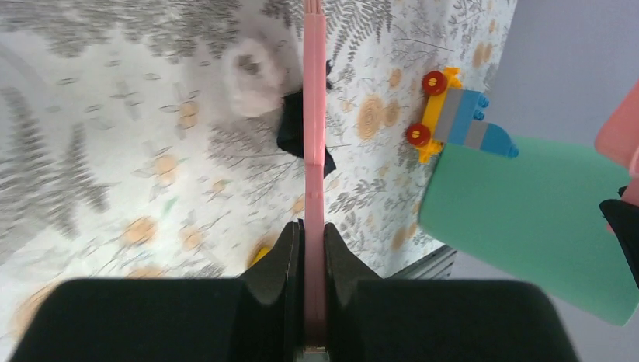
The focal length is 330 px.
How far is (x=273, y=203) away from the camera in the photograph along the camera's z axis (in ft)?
0.92

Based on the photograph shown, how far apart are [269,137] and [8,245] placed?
162 mm

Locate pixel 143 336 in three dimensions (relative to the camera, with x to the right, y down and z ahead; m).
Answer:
(-0.017, 0.015, 0.031)

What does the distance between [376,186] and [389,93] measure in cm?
10.7

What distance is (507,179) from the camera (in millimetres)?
449

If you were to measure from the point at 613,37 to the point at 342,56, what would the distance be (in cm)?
53.7

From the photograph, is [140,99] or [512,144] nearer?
[140,99]

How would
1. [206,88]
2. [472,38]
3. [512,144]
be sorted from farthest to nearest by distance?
[472,38], [512,144], [206,88]

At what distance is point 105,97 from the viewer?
0.553ft

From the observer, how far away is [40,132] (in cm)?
15.4

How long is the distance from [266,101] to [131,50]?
0.308 ft

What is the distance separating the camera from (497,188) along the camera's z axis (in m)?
0.46

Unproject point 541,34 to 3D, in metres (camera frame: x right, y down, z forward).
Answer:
(0.402, -0.265, 0.601)

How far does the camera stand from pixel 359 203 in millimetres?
383

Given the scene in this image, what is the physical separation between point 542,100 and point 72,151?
71.1cm

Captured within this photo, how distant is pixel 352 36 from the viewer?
29.1cm

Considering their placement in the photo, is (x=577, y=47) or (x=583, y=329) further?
(x=583, y=329)

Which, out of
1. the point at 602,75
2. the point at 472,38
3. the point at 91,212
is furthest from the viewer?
the point at 602,75

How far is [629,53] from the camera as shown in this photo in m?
0.53

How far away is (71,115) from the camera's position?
0.16 metres

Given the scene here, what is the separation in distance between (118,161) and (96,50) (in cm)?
5.7

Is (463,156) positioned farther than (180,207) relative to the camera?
Yes

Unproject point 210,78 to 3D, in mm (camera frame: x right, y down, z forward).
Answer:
(-67, -63, 207)
